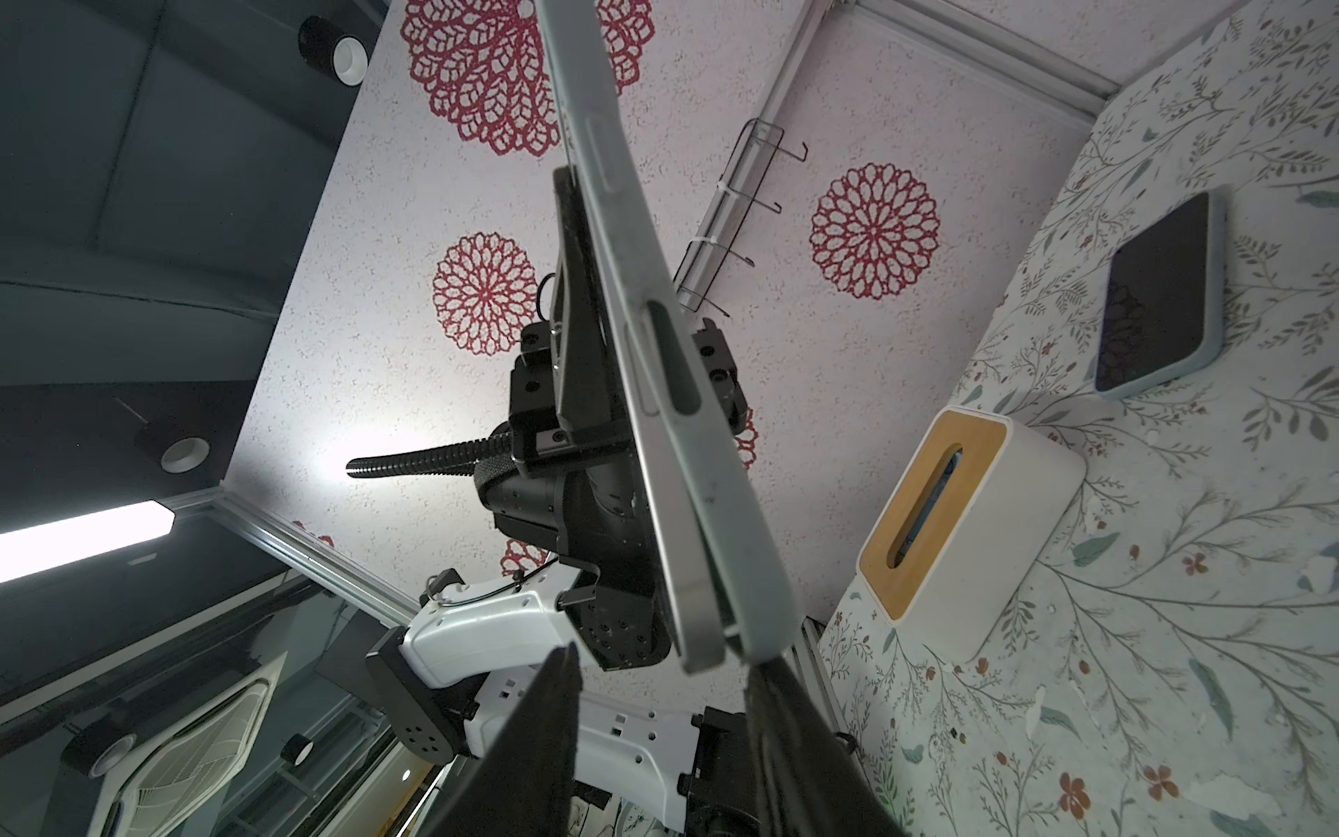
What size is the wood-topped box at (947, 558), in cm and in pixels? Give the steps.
Actual span ≈ 17.4 cm
Endpoints: (905, 634), (1023, 424)
Span in pixels = √((1023 − 905)² + (634 − 424)²) = 241 px
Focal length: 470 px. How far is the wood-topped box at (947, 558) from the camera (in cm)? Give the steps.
Distance from the camera = focal length × actual span / span in pixels = 470 × 17.4 / 241 = 33.9 cm
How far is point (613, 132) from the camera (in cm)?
9.0
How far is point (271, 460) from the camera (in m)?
0.766
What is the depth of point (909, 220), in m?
0.646
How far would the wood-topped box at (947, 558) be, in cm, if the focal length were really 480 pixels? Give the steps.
Distance from the camera = focal length × actual span / span in pixels = 480 × 17.4 / 241 = 34.7 cm
